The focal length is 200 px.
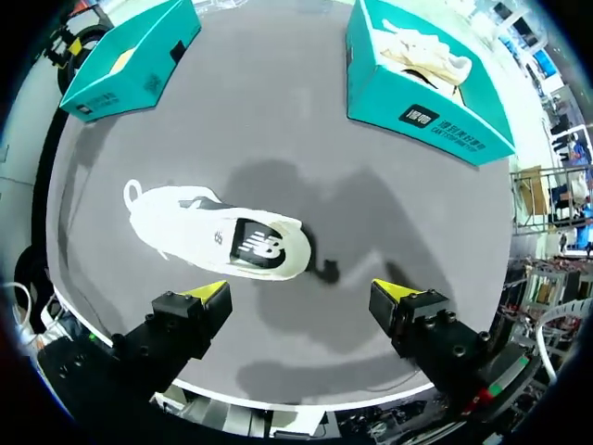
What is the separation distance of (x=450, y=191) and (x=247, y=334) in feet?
1.584

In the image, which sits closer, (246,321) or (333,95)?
(246,321)

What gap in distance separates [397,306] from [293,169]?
0.852 feet

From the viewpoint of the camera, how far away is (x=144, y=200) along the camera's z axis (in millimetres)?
226

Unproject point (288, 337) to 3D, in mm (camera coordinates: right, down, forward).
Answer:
(-21, 215, 290)

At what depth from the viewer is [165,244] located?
0.212 meters

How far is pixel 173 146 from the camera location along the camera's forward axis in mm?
290

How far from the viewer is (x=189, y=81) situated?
0.973ft

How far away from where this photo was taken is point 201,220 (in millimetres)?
205

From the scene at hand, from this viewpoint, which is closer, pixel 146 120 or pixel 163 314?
pixel 163 314

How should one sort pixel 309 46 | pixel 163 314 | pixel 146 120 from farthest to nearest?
1. pixel 309 46
2. pixel 146 120
3. pixel 163 314

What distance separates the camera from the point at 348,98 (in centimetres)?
31.1

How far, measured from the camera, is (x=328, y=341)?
294 mm

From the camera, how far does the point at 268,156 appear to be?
0.988 ft

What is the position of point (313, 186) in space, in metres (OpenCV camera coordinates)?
(0.020, -0.041, 0.304)

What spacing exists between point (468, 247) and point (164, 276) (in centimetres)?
63.2

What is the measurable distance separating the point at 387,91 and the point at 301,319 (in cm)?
37.5

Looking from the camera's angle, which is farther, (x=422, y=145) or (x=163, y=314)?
(x=422, y=145)

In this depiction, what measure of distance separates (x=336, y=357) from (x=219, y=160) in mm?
411

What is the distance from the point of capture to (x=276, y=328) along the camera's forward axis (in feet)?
0.950

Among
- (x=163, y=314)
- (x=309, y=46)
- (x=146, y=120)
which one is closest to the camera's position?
(x=163, y=314)

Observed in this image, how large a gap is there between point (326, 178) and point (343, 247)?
0.113 metres

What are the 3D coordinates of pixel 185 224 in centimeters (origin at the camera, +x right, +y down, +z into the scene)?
(-13.7, 1.4, 20.6)
